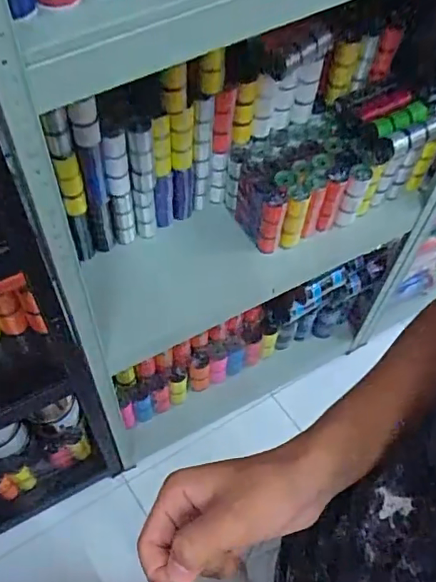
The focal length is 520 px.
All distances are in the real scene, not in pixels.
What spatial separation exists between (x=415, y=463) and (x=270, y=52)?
0.815 metres

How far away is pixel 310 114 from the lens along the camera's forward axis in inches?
45.50

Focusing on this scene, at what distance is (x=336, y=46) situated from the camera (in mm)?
1066

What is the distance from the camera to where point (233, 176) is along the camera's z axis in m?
1.124

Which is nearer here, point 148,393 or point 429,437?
point 429,437

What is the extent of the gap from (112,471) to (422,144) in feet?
3.377

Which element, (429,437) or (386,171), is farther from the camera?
(386,171)

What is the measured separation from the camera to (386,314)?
1.616m

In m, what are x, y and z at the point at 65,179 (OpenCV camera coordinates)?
(-0.260, -0.169, 0.917)

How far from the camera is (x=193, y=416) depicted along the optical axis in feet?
4.681

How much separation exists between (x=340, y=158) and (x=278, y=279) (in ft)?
0.818

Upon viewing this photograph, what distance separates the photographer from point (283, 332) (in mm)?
1471

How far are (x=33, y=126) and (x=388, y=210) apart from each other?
821 millimetres

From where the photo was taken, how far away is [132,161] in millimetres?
971

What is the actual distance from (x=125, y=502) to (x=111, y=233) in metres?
0.763

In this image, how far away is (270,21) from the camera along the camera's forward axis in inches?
25.41

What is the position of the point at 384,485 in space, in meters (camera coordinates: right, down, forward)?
(0.108, 0.129, 0.325)

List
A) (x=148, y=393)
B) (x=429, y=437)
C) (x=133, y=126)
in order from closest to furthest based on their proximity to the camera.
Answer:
(x=429, y=437) < (x=133, y=126) < (x=148, y=393)

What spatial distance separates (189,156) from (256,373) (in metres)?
0.669

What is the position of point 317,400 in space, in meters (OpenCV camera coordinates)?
(0.310, 0.365, 1.629)

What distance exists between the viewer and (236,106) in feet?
3.389

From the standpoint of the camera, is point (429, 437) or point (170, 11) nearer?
point (429, 437)

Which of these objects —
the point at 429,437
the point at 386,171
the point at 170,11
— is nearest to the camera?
the point at 429,437
